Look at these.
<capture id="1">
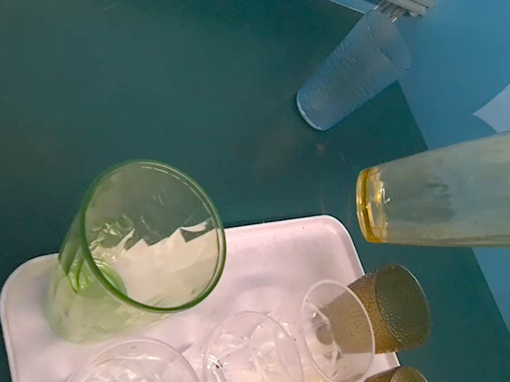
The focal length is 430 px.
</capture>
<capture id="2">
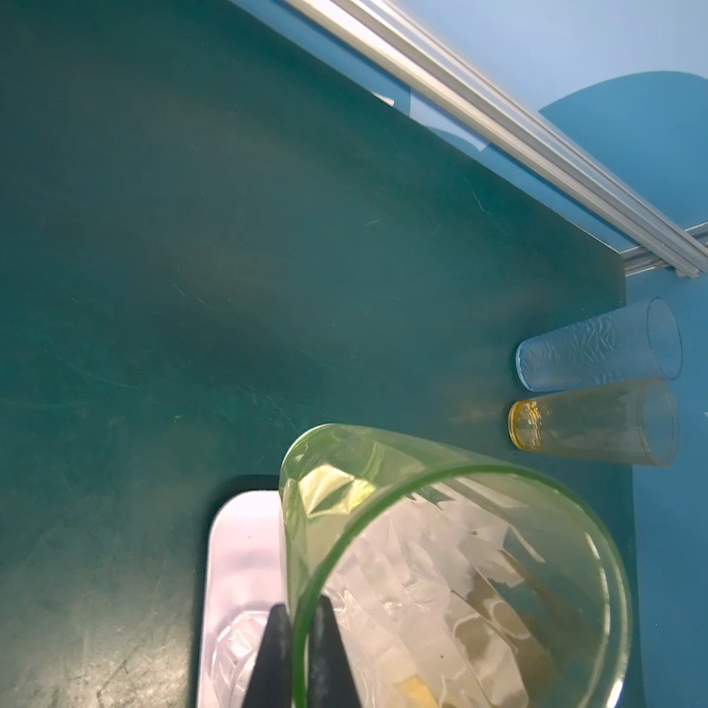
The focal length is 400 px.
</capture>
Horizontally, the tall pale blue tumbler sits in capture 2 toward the right.
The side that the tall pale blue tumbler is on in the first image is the right.
